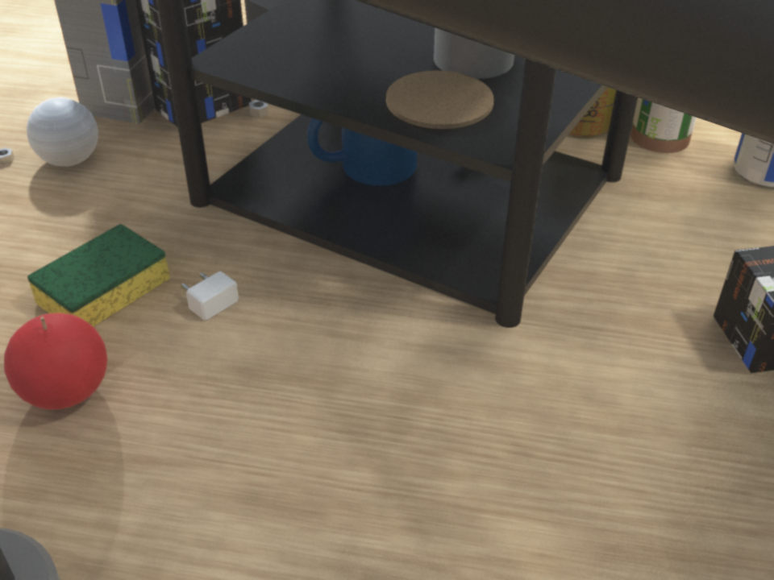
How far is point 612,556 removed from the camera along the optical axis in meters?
0.583

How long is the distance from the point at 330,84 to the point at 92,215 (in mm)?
269

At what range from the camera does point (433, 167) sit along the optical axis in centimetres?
89.8

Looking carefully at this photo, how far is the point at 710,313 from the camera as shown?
0.755 meters

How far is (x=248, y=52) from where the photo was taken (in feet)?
2.606

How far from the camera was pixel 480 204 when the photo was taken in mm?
852

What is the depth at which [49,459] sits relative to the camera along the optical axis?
2.092ft

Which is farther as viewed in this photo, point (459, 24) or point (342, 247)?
point (342, 247)

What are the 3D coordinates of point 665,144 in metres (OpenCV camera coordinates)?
(0.285, -0.149, 0.932)

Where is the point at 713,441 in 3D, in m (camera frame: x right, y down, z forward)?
(0.234, 0.109, 0.653)

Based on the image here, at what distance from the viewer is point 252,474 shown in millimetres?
629

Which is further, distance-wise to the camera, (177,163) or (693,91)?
(177,163)

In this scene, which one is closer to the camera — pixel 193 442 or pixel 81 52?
pixel 193 442

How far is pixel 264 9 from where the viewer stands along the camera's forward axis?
3.531 ft

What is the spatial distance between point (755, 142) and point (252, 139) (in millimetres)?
499

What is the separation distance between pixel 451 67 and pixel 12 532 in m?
0.484

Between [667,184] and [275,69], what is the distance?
40.0 cm
